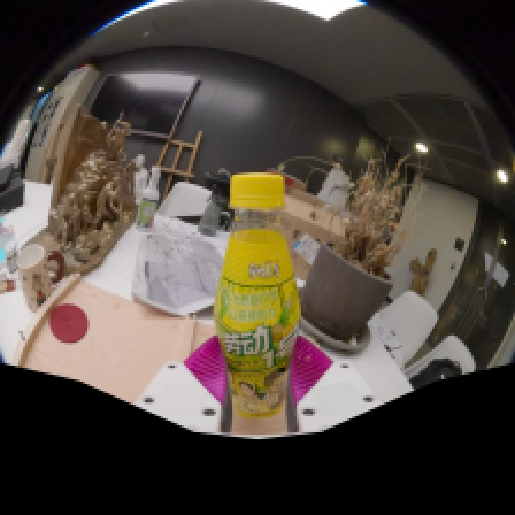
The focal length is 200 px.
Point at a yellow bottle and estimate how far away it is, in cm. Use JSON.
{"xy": [256, 304], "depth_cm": 10.4}
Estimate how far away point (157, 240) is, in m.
0.591
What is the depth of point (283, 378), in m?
0.129
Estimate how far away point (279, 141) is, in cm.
214.9
